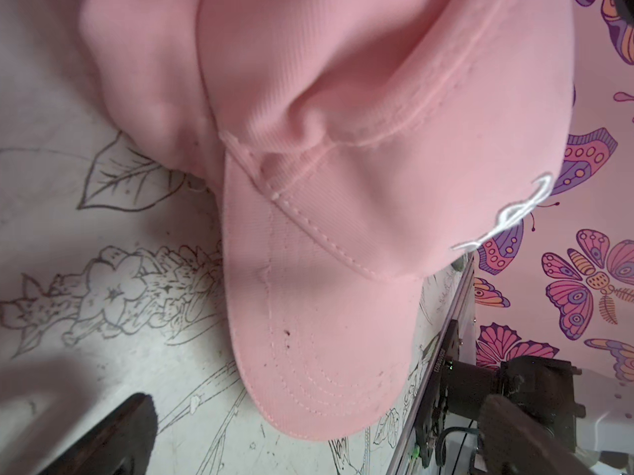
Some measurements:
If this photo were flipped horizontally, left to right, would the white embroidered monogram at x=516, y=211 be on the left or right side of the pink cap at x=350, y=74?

left

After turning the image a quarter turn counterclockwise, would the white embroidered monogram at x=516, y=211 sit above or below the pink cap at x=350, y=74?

above

